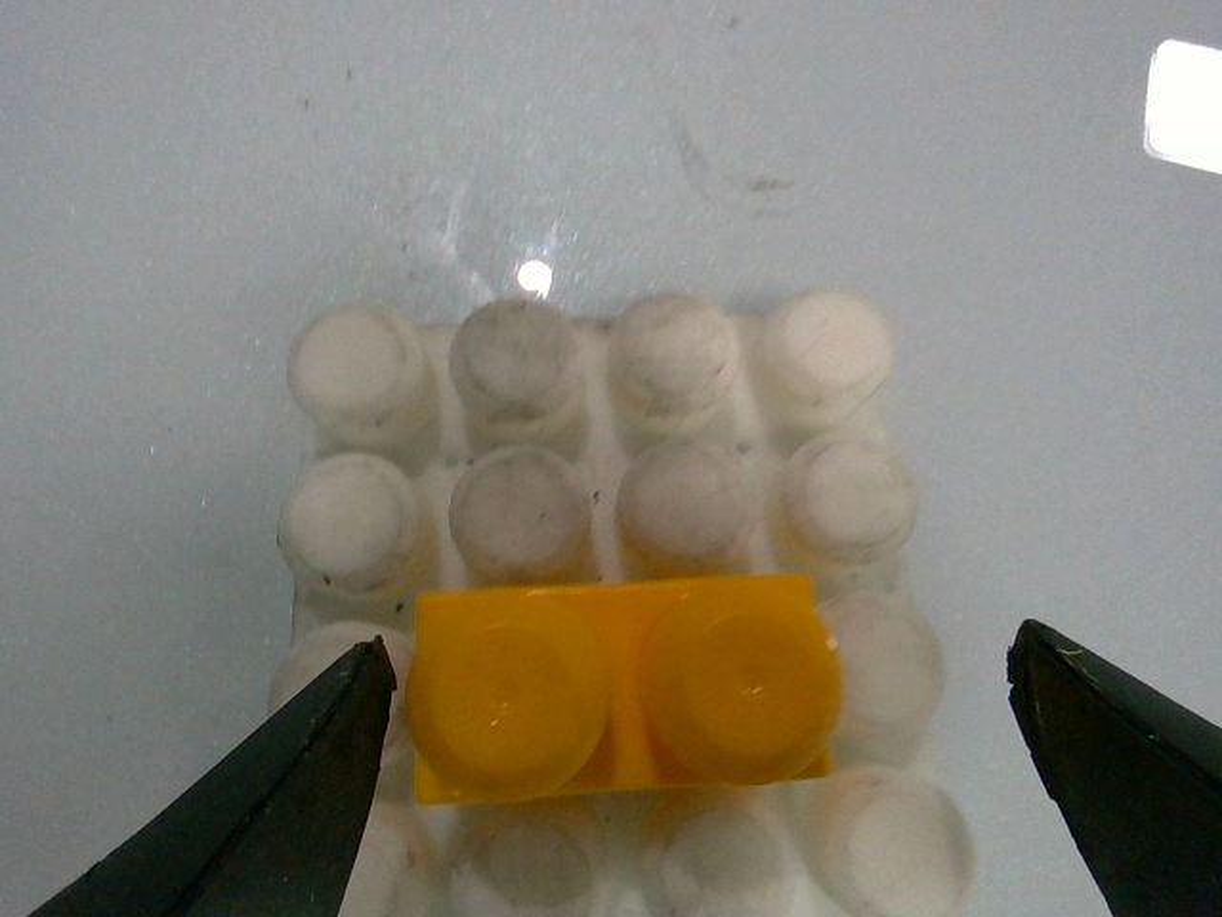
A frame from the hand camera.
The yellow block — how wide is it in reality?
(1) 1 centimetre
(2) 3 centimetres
(2) 3 centimetres

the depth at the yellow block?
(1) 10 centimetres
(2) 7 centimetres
(1) 10 centimetres

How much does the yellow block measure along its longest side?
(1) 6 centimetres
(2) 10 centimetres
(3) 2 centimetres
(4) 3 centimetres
(1) 6 centimetres

